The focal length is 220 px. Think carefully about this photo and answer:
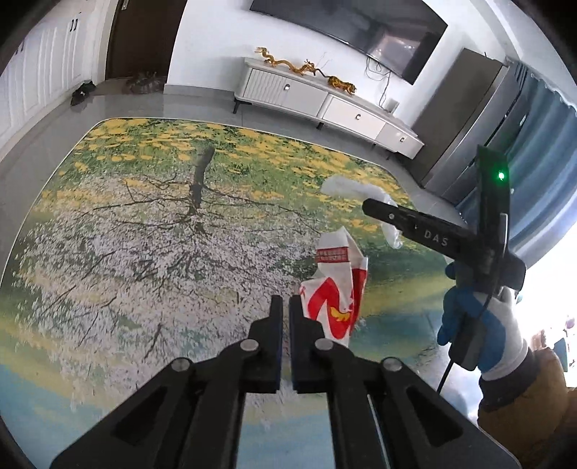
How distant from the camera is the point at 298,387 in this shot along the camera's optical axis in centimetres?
6.8

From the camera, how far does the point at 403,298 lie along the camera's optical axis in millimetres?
225

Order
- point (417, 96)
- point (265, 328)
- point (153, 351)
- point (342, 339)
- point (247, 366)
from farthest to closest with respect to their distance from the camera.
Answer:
point (417, 96), point (342, 339), point (153, 351), point (265, 328), point (247, 366)

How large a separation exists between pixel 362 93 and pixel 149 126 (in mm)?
2031

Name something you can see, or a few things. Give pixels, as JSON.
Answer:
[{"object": "crumpled red-and-white paper wrapper", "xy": [335, 289]}]

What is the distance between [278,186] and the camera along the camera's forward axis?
26.3 cm

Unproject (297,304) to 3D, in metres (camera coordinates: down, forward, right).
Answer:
(0.032, 0.113, 0.006)

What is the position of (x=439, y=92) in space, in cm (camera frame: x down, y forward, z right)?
(-159.5, 149.3, 162.6)

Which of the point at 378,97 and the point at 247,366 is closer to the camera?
the point at 247,366

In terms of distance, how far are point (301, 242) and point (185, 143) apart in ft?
0.676

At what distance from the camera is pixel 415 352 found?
186mm

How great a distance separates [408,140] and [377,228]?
2.066 metres

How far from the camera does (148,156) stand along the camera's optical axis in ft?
0.718

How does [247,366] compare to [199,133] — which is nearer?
[247,366]

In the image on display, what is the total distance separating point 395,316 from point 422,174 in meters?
2.248

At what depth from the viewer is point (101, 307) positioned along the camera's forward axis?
115 millimetres

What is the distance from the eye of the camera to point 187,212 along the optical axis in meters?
0.194

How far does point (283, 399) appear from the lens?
0.128 metres
